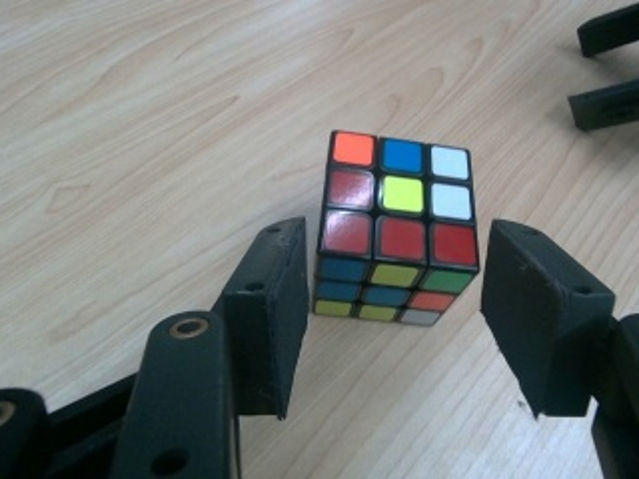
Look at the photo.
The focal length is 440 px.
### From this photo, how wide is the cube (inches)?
My estimate is 2.1 inches.

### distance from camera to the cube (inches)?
It's 5.9 inches away.

